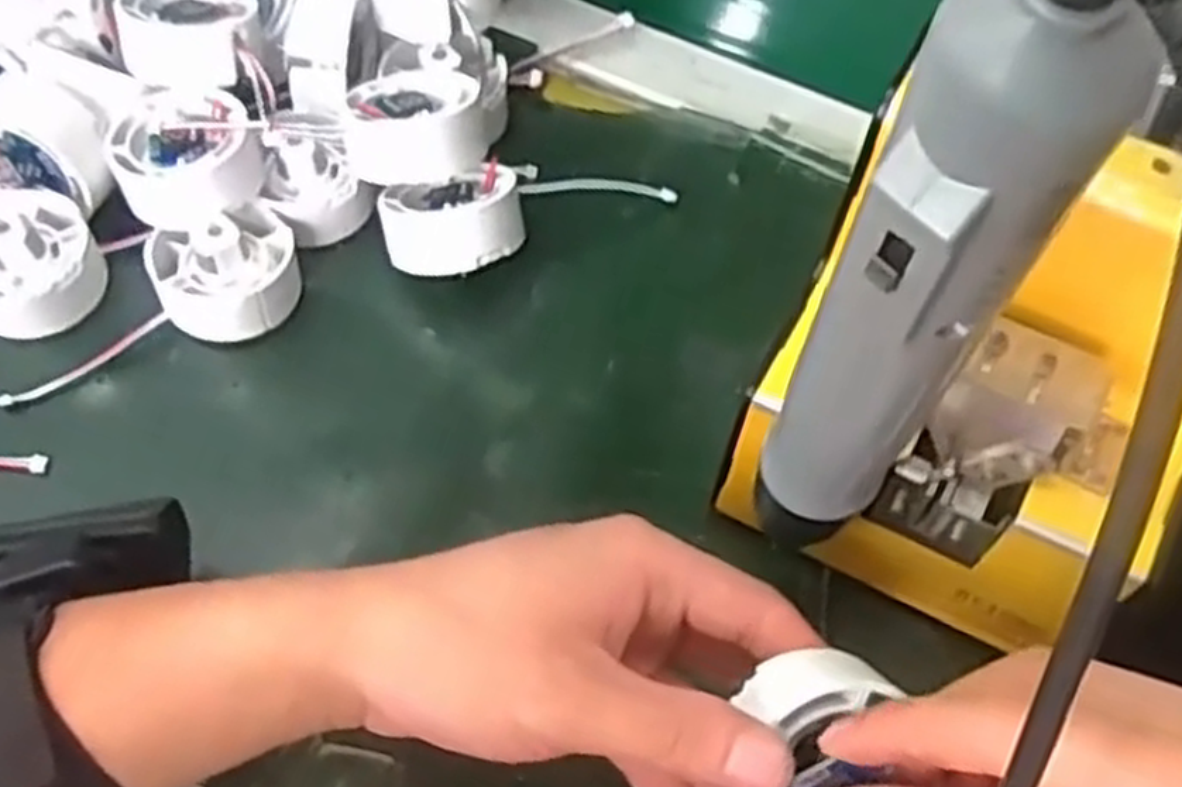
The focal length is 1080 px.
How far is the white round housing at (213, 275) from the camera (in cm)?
41.9
